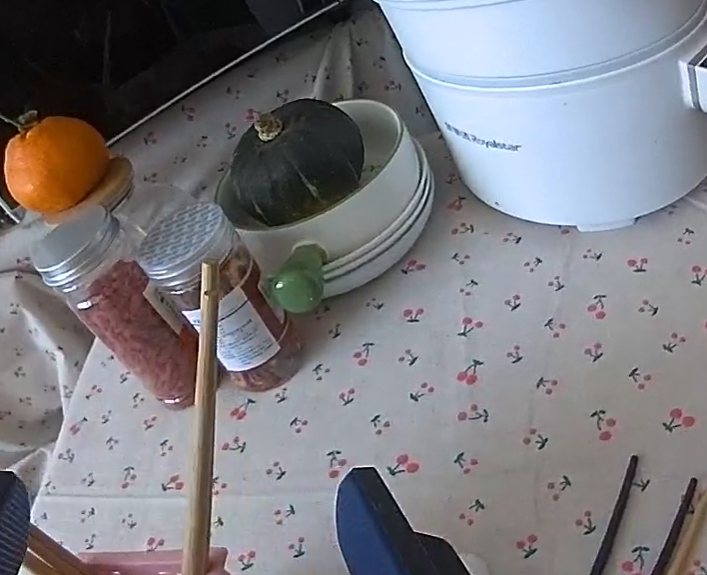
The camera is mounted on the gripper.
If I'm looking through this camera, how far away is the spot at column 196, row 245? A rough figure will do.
33 cm, roughly.
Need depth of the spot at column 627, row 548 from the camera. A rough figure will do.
About 24 cm from the camera.
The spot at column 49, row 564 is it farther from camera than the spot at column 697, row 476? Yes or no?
No.
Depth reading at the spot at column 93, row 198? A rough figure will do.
Roughly 42 cm from the viewpoint.
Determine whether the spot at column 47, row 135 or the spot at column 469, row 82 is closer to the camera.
It's the spot at column 469, row 82.
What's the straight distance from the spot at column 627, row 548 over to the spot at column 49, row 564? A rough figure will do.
~25 cm
